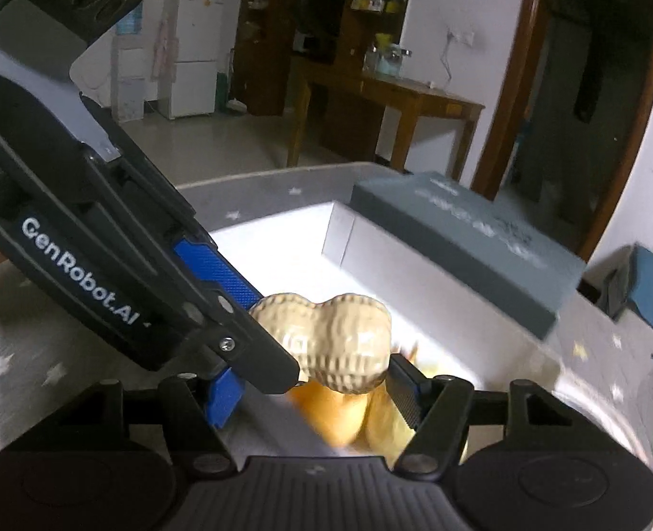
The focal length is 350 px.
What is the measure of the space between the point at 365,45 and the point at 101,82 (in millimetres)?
2459

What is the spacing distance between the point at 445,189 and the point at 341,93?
7.914ft

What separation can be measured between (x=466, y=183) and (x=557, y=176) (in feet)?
5.997

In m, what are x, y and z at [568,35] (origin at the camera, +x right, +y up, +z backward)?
(2.507, 2.356, -2.414)

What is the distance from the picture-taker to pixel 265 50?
300.9cm

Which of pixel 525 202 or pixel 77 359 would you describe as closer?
pixel 77 359

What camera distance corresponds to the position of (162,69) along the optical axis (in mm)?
2768

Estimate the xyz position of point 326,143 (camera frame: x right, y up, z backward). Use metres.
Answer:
(0.004, 1.004, -2.808)

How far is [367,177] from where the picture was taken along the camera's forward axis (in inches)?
24.27

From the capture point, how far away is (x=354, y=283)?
0.350 metres

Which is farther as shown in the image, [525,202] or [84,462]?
[525,202]

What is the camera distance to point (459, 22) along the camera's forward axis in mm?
1621

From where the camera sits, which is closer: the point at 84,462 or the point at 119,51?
the point at 84,462

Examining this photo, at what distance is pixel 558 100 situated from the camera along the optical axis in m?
2.799

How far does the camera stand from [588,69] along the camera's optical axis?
2.412 meters

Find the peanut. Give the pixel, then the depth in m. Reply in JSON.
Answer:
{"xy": [334, 339], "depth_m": 0.132}

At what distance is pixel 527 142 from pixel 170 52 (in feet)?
11.924

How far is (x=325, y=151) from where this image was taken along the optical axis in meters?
2.753
